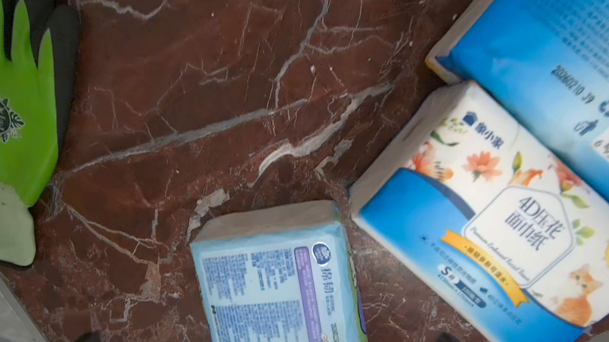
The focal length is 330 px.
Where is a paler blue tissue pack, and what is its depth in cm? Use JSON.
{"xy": [271, 258], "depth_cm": 20.3}
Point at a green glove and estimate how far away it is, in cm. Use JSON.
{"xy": [19, 36], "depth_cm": 24.7}
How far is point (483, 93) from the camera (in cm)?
16.3
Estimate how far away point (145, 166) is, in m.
0.273
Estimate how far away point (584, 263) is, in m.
0.162
